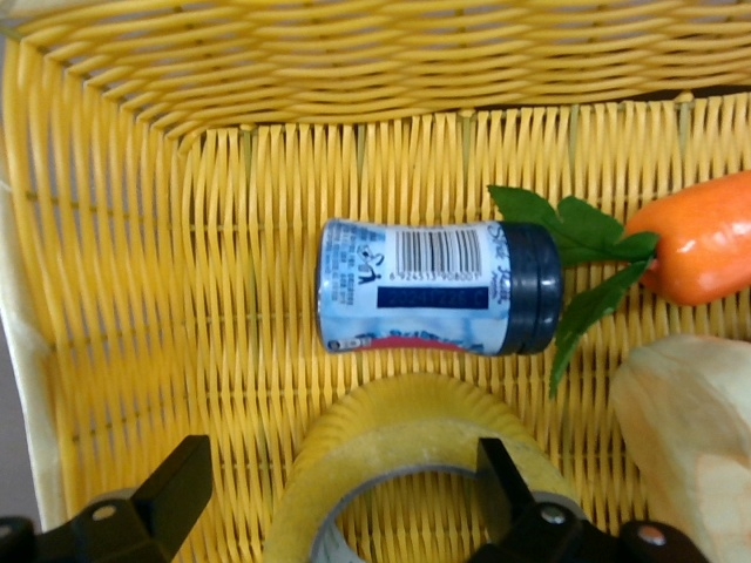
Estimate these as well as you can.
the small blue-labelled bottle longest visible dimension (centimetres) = 8
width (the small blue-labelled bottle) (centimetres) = 4
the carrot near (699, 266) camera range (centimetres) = 15
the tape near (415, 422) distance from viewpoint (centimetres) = 16
